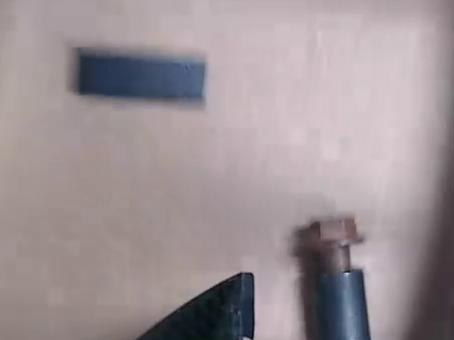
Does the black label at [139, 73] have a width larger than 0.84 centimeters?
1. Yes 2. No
1
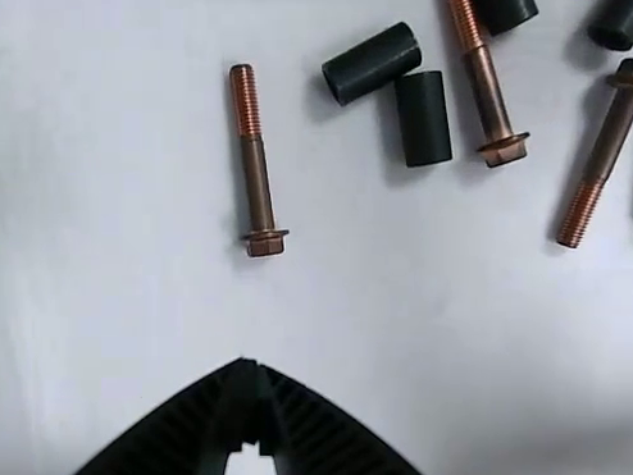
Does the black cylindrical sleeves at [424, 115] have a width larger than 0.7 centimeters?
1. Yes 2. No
1
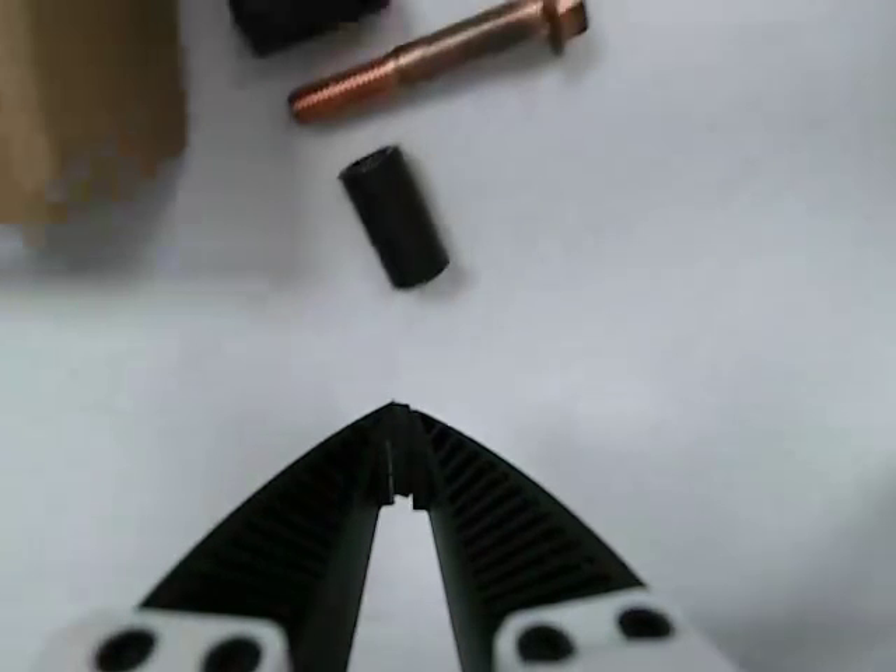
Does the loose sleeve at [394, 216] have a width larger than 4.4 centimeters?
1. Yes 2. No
2
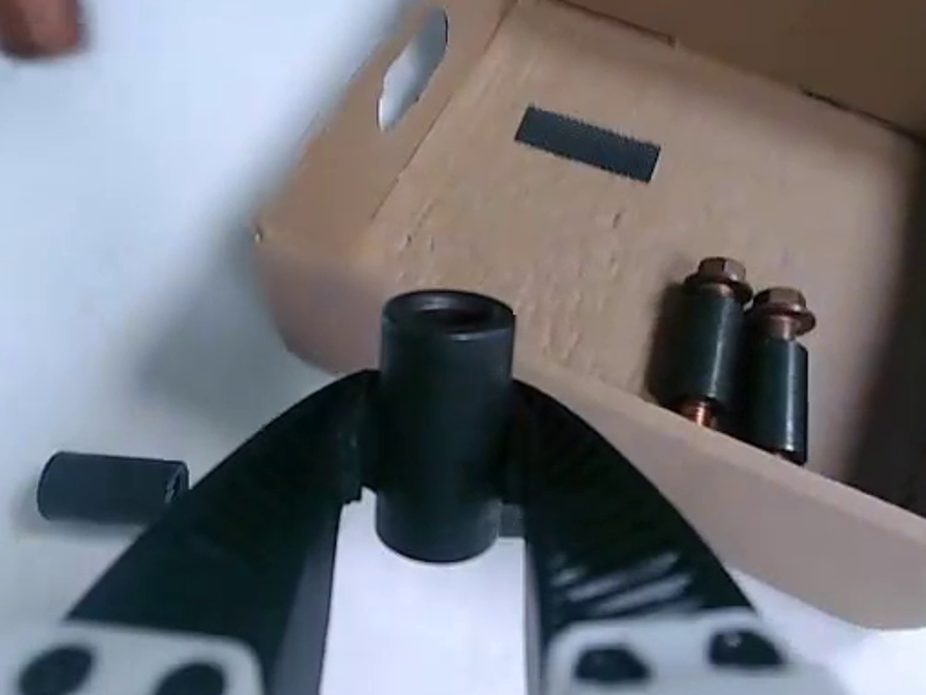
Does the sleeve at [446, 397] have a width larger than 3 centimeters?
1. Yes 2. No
2
